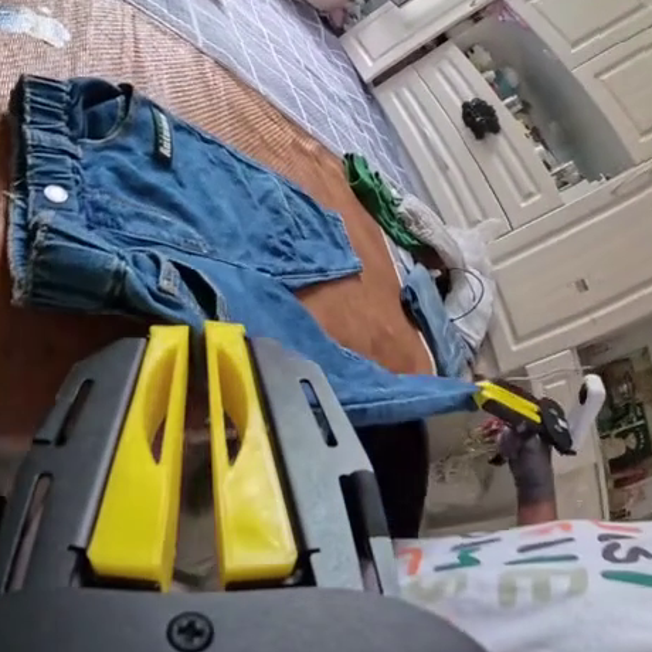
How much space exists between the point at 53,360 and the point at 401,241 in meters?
1.36

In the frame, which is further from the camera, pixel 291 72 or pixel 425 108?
pixel 425 108

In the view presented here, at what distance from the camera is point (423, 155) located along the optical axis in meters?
2.22

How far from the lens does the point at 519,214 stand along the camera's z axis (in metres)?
1.96

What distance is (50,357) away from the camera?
258mm

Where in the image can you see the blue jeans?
[149, 201]

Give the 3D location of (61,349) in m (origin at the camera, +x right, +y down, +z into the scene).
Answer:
(-0.207, 0.019, 0.268)

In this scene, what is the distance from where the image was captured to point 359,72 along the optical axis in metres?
2.37

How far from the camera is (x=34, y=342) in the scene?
24.8 centimetres

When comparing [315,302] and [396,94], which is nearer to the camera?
[315,302]

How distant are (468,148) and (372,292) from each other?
5.069 ft

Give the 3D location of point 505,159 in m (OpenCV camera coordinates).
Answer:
(1.005, -0.853, 2.001)

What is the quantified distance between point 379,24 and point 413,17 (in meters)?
0.26

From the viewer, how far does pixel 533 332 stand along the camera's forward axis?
74.76 inches

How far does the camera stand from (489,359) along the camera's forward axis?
6.513 feet

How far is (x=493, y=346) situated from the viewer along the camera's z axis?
1.98m

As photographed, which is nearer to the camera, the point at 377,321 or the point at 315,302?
the point at 315,302

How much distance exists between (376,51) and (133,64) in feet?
7.74
